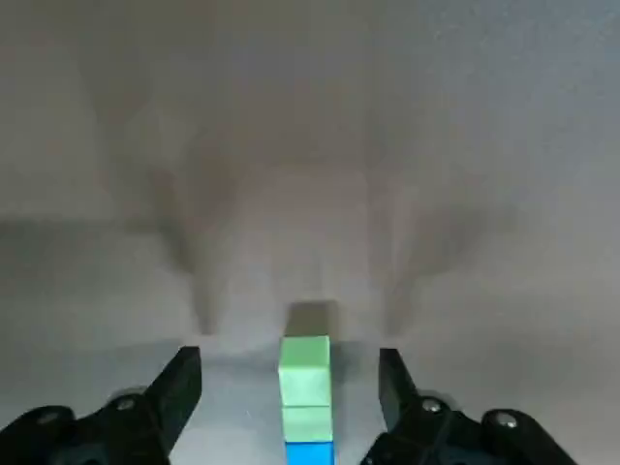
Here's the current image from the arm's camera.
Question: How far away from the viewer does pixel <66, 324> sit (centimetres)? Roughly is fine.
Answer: Roughly 16 cm from the viewpoint.

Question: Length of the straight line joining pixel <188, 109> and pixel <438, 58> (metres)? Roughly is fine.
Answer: Estimated: 0.08 m.

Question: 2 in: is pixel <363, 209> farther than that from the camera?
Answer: yes

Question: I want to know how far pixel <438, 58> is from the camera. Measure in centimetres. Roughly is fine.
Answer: It's roughly 12 cm from the lens.

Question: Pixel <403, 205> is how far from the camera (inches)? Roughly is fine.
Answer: Looks like 5 in.

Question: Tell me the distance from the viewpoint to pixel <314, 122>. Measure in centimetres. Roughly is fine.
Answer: Its depth is about 13 cm.

